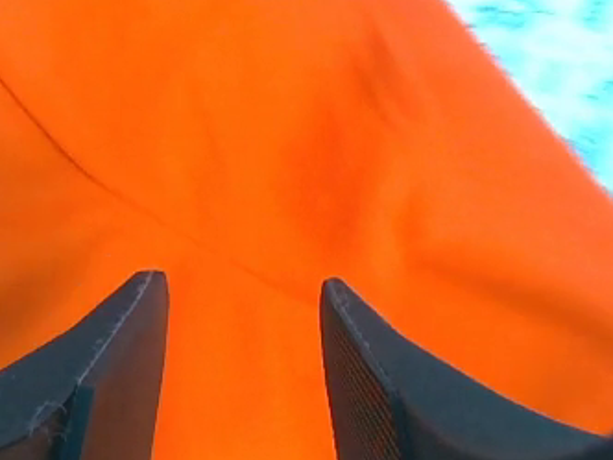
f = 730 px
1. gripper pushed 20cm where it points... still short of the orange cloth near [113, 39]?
No
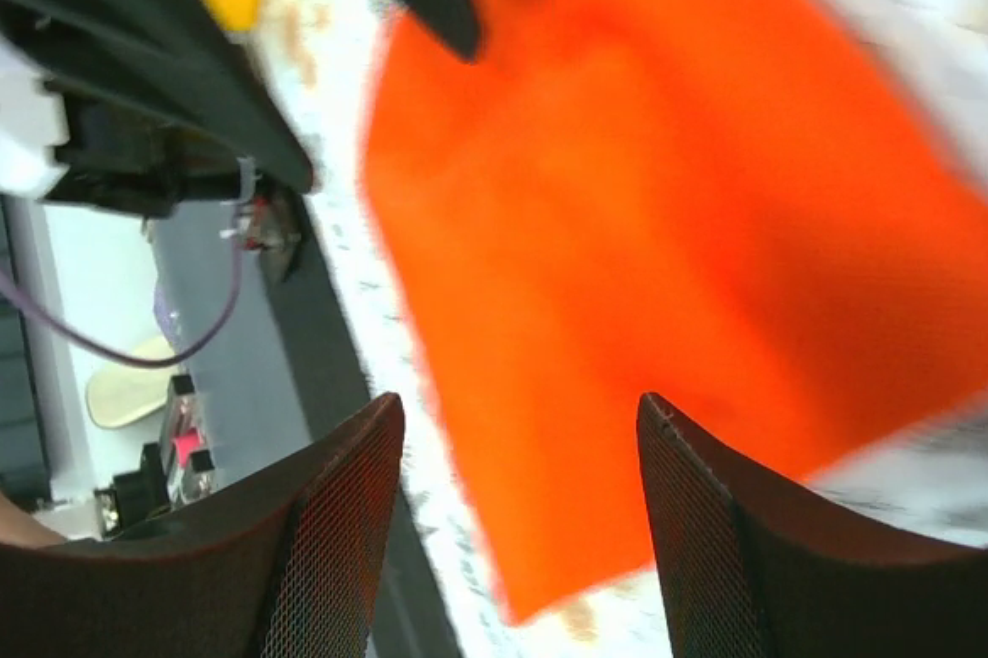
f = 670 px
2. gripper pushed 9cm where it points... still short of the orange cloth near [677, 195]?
No
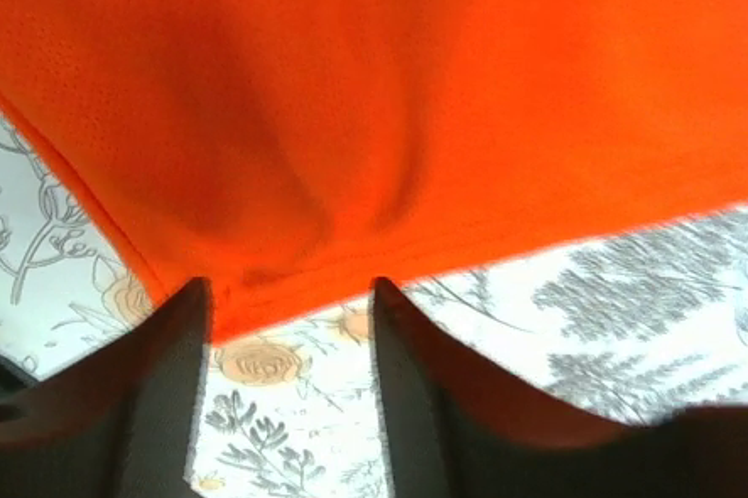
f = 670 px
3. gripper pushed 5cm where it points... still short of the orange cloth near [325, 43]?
No
